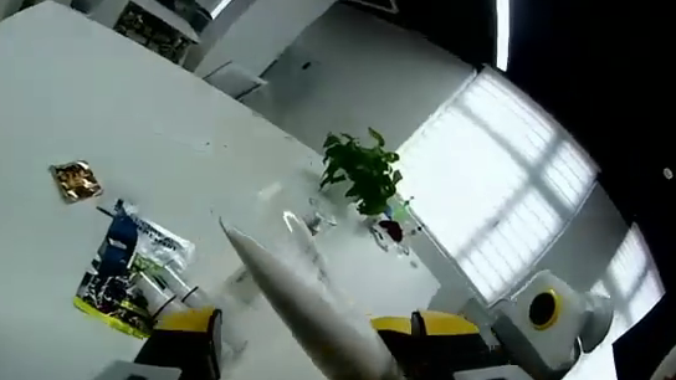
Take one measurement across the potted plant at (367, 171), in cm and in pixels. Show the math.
Actual size ≈ 36.9 cm
Edges: (324, 144), (395, 188)
Apparent size = sqrt((395 - 324)^2 + (188 - 144)^2) = 84 px
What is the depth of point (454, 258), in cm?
215.5
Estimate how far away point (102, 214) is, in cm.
23.4
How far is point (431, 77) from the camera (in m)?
2.557
